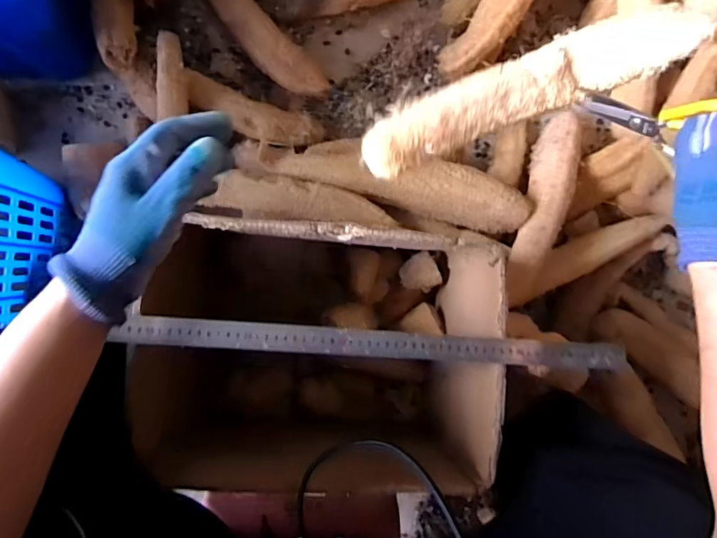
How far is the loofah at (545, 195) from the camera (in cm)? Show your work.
Edge pixels: (565, 110), (524, 301)
Physical size ≈ 30.4 cm
Apparent size = sqrt((565 - 524)^2 + (301 - 110)^2) = 195 px
Focal length ≈ 490 px
Distance = focal length * physical size / apparent size = 490 * 30.4 / 195 = 76.4 cm
